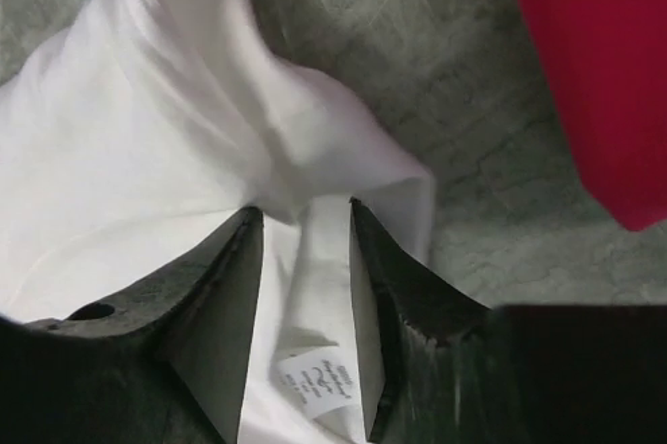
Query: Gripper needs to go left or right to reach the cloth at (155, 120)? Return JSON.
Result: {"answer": "left"}
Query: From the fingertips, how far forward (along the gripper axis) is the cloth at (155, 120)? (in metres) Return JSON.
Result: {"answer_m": 0.027}
